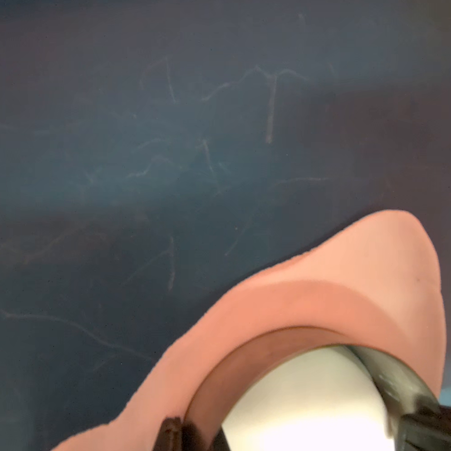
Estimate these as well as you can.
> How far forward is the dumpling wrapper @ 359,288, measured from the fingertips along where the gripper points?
29 millimeters.
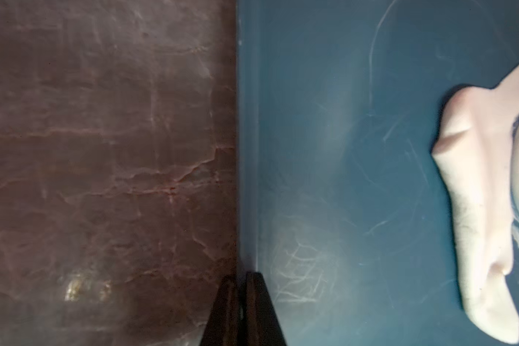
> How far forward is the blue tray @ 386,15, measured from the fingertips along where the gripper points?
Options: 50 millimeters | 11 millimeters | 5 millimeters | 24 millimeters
50 millimeters
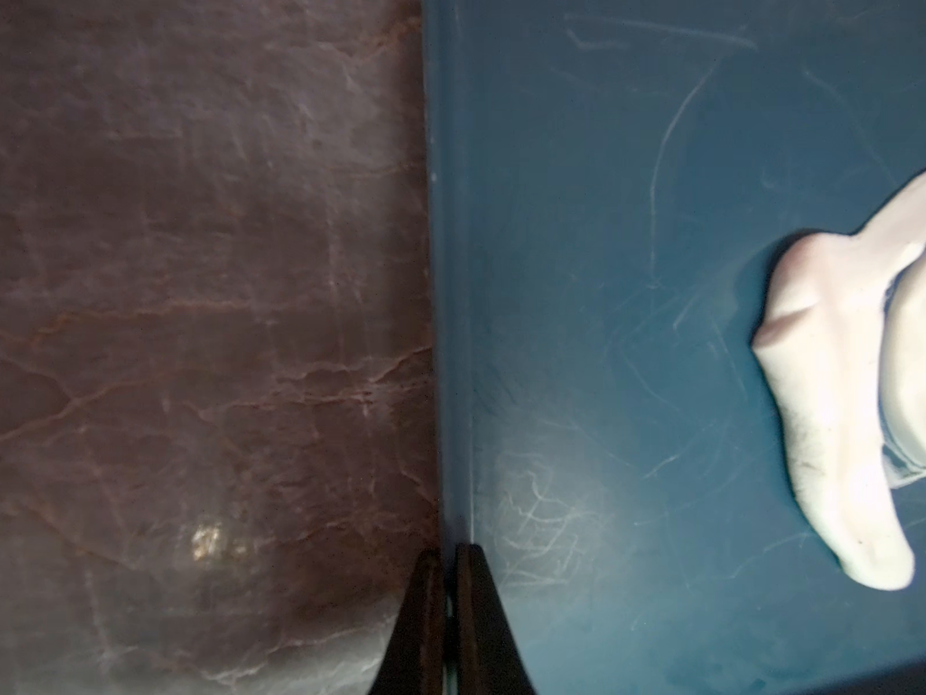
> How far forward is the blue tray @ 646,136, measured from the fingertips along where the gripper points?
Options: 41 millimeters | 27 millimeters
41 millimeters
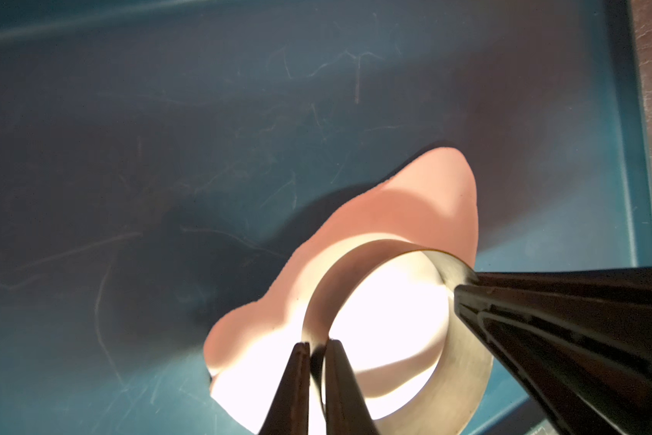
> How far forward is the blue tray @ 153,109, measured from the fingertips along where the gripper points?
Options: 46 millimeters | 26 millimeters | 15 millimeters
46 millimeters
